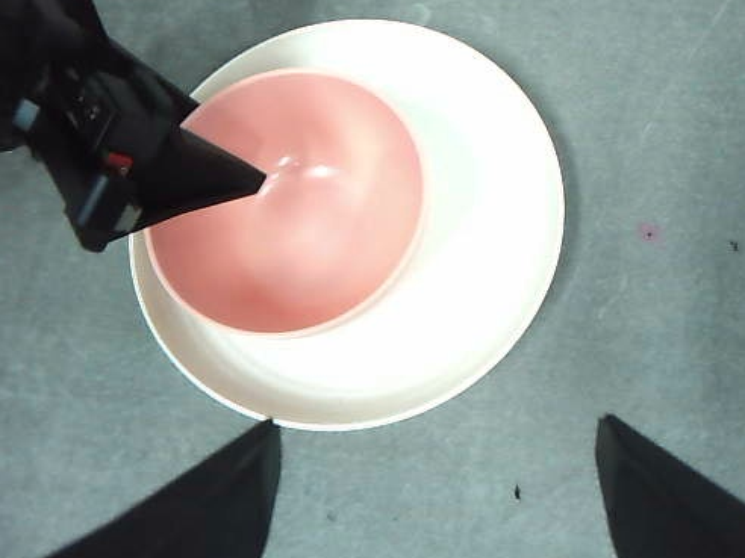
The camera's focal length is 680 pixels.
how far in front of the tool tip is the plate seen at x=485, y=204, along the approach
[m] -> About 0.214 metres
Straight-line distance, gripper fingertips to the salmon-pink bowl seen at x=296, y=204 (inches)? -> About 9.5 inches
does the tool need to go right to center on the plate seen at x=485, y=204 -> Yes
